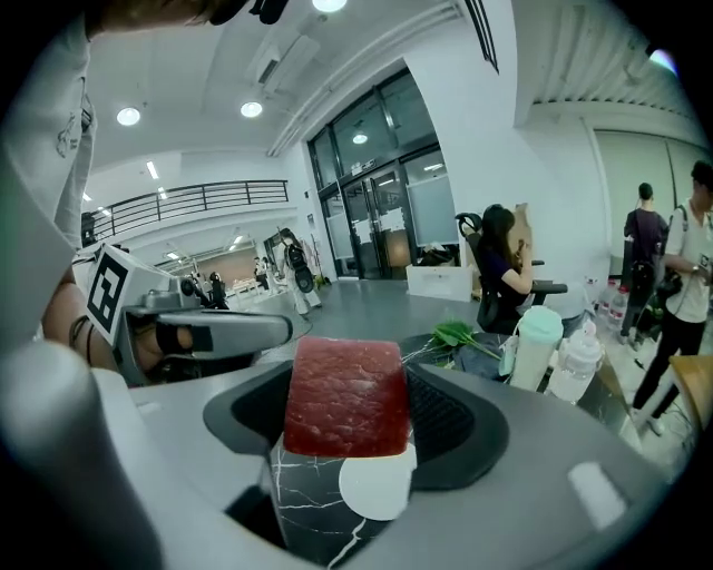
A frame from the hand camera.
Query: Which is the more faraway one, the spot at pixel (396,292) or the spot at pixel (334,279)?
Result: the spot at pixel (334,279)
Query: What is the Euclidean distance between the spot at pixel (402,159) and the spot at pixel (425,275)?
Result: 2.37 meters
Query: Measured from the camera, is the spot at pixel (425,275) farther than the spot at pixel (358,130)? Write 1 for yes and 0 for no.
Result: 0
